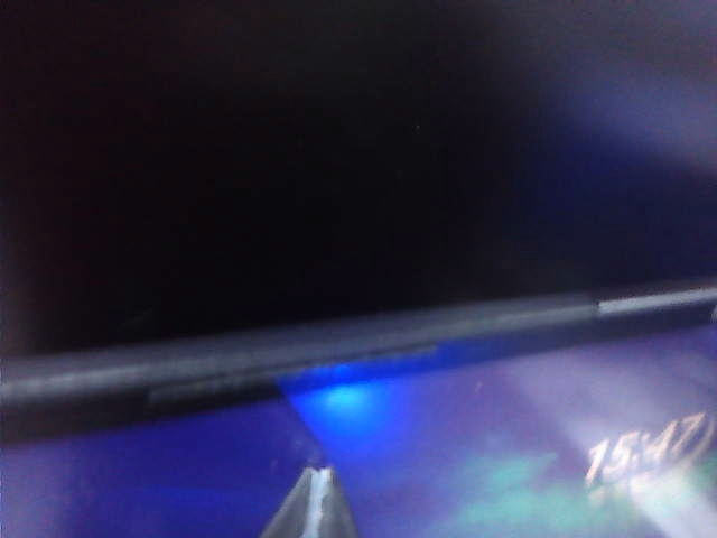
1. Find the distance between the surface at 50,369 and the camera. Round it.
8 inches.
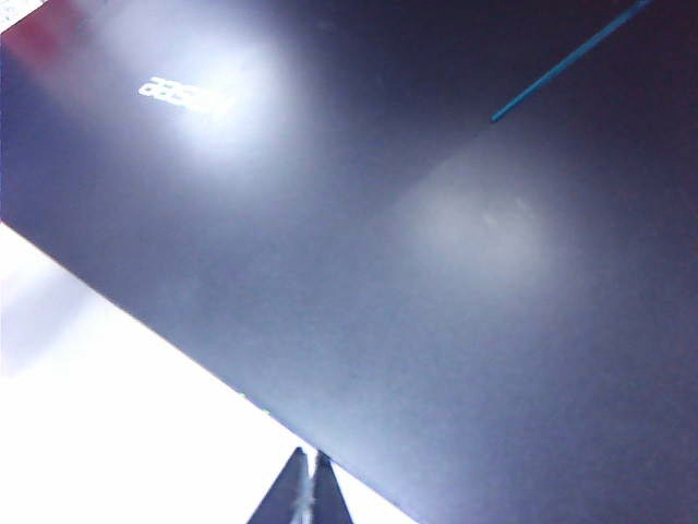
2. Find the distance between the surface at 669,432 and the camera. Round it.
3 inches.
